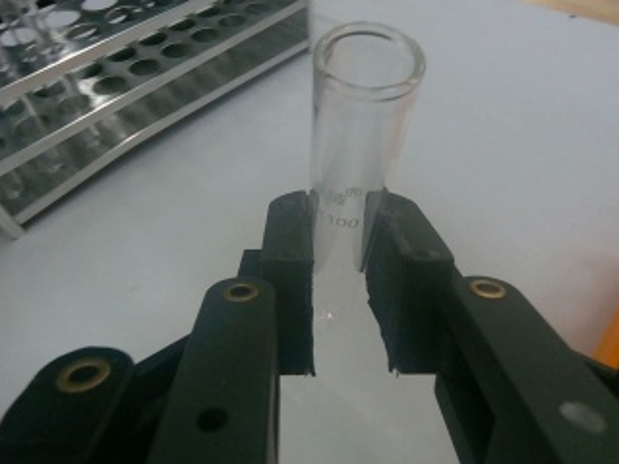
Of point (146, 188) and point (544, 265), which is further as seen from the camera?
point (146, 188)

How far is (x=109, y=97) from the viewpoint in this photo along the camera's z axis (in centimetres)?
22.7

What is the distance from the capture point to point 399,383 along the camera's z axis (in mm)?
169

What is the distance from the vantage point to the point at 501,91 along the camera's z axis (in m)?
0.286

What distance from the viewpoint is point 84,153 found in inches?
9.31

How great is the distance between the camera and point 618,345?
13.1cm

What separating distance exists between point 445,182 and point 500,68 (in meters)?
0.129

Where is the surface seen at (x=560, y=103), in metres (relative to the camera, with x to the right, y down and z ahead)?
(0.165, -0.085, 0.275)

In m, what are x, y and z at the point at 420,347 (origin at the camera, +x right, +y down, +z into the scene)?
(0.022, 0.023, 0.083)

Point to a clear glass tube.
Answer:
(362, 145)

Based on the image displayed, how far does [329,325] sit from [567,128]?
0.654 feet

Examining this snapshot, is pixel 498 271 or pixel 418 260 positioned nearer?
pixel 418 260

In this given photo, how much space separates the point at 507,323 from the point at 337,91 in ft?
0.150

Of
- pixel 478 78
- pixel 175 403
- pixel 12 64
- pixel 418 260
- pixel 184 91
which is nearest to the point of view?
pixel 175 403

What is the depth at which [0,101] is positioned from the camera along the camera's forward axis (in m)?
0.186

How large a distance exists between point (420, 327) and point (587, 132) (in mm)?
245

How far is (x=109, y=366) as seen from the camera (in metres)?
0.060

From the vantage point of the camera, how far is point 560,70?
299 millimetres
